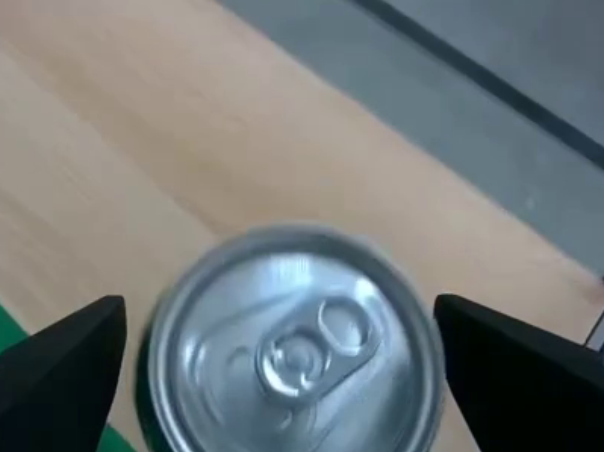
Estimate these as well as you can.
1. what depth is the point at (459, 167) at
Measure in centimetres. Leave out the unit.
143.9
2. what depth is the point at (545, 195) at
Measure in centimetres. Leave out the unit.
143.6
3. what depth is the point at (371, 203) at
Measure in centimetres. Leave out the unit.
24.9
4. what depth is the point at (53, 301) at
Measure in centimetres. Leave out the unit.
20.8
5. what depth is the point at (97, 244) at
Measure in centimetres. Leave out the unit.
22.2
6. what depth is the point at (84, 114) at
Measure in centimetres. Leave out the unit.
24.9
